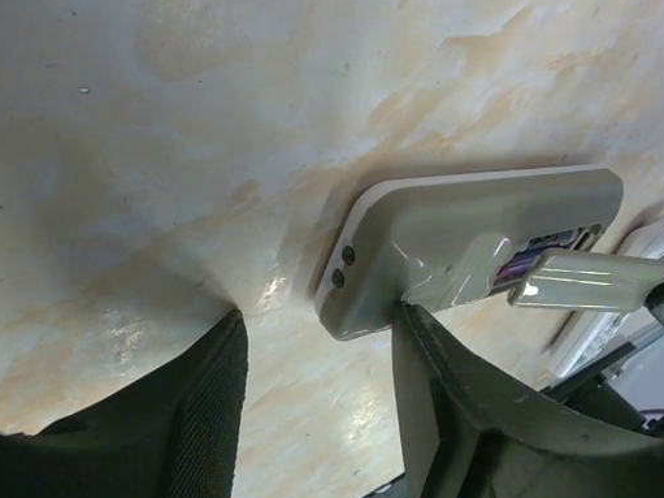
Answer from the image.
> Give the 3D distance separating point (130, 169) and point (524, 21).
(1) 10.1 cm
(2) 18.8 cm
1
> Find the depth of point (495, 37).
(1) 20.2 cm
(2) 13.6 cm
2
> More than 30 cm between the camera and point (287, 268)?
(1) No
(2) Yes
1
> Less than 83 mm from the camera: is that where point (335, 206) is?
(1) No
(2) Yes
1
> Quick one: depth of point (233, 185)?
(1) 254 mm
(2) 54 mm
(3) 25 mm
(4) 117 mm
4
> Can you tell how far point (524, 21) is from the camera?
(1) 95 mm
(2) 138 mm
2
